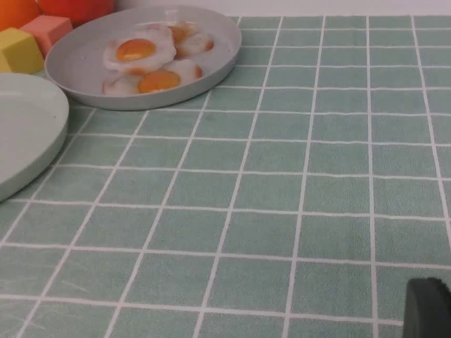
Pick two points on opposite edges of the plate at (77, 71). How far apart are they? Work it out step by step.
True size ≈ 18.2 cm
Edges: (45, 65), (238, 51)
Apparent size = √((238 − 45)² + (65 − 51)²) = 194 px
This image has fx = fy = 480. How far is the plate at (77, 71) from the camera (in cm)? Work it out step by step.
Depth = focal length × true size / apparent size = 480 × 18.2 / 194 = 45.0 cm
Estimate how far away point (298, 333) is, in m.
0.259
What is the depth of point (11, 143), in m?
0.390
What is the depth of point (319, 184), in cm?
34.5
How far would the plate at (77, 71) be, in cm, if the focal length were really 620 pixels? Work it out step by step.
Depth = focal length × true size / apparent size = 620 × 18.2 / 194 = 58.2 cm
